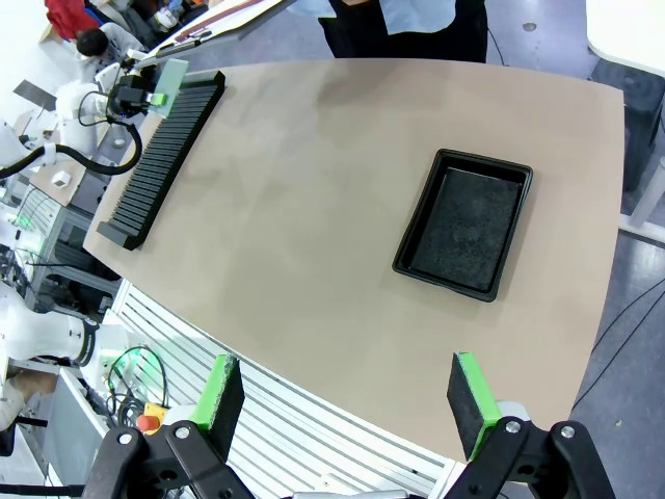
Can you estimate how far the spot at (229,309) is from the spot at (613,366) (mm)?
1185 mm.
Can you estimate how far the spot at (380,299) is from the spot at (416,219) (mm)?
118 mm.
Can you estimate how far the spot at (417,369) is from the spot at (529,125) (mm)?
390 mm.
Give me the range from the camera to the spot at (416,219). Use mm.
492 mm.
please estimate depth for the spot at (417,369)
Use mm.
453 mm.
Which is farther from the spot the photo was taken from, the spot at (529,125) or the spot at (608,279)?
The spot at (529,125).
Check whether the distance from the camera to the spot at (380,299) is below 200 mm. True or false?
False.
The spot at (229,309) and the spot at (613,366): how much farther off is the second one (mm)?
339 mm.
